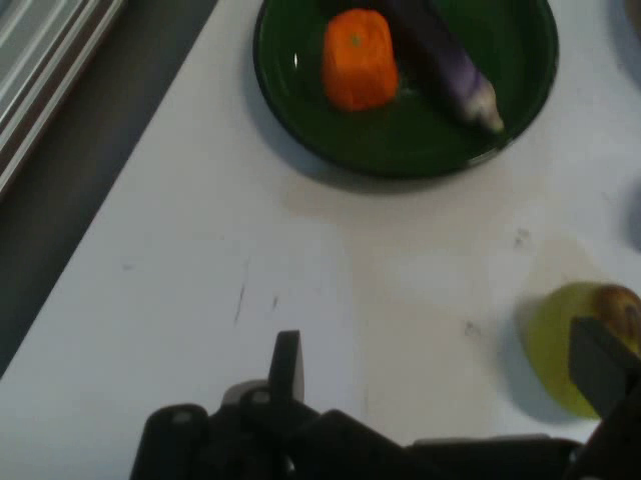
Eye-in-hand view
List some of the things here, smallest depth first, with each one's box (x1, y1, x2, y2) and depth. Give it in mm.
- green apple: [524, 282, 641, 418]; 361 mm
- orange pumpkin: [323, 9, 399, 112]; 423 mm
- purple eggplant: [365, 0, 504, 133]; 442 mm
- dark green plate: [253, 0, 559, 177]; 463 mm

